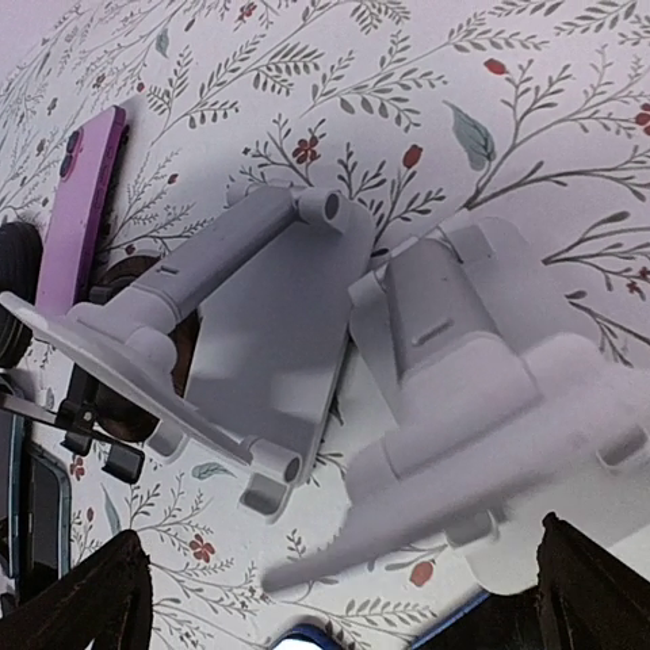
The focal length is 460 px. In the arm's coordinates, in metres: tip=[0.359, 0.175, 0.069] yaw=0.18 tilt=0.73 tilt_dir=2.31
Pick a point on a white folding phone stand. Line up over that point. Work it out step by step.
White folding phone stand: at (268, 271)
Where the gripper would land: (420, 499)
Gap right in the picture ≈ -0.055 m
Gap up in the picture ≈ 0.085 m
Picture right, in the arm's axes = (cos(yaw), sin(yaw)) = (cos(0.18), sin(0.18)) = (0.984, 0.179)
Picture up, in the arm's axes = (-sin(yaw), cos(yaw)) = (-0.179, 0.984)
Move = gap right × picture right + gap up × picture up = -0.055 × (0.984, 0.179) + 0.085 × (-0.179, 0.984) = (-0.069, 0.074) m
Goal = tip + move = (0.359, 0.175) + (-0.069, 0.074) = (0.290, 0.249) m
Length of the move = √((-0.069)² + 0.074²) = 0.101 m
Lined up before the move (within 0.02 m)? 0.101 ≥ 0.02, so no
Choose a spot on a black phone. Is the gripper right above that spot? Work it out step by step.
Black phone: at (8, 429)
Where the gripper would land: (420, 499)
Gap right in the picture ≈ -0.265 m
Gap up in the picture ≈ 0.012 m
Picture right, in the arm's axes = (cos(yaw), sin(yaw)) = (cos(0.18), sin(0.18)) = (0.984, 0.179)
Picture up, in the arm's axes = (-sin(yaw), cos(yaw)) = (-0.179, 0.984)
Move = gap right × picture right + gap up × picture up = -0.265 × (0.984, 0.179) + 0.012 × (-0.179, 0.984) = (-0.263, -0.036) m
Goal = tip + move = (0.359, 0.175) + (-0.263, -0.036) = (0.096, 0.139) m
Length of the move = √((-0.263)² + (-0.036)²) = 0.265 m
Lined up (within 0.02 m)? 0.265 ≥ 0.02, so no
